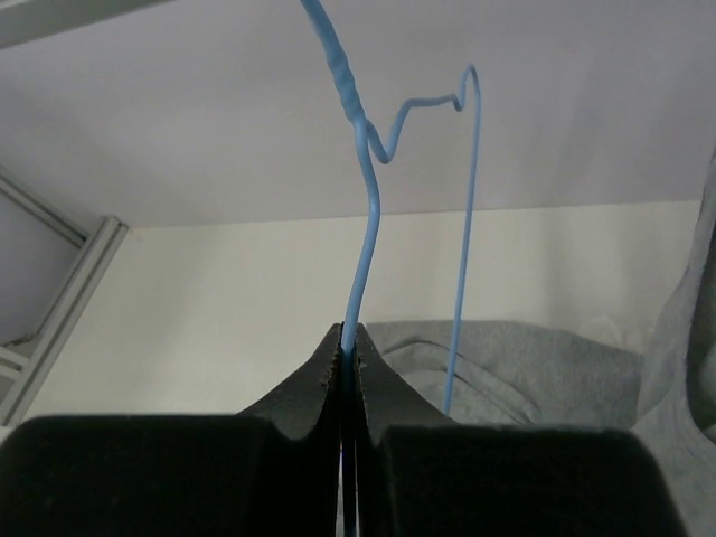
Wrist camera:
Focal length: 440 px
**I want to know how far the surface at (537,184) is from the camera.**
Looks like 57.9 centimetres.

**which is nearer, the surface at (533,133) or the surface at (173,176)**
That's the surface at (533,133).

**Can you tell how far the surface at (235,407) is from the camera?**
Looks like 58.4 centimetres.

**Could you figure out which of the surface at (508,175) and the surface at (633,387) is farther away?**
The farther one is the surface at (508,175).

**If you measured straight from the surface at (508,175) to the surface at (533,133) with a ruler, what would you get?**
Just about 7.1 centimetres.

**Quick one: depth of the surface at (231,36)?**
46.9 centimetres from the camera.

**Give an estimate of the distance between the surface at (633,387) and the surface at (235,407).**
I get 46.7 centimetres.

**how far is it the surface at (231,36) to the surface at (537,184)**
It comes to 41.5 centimetres.

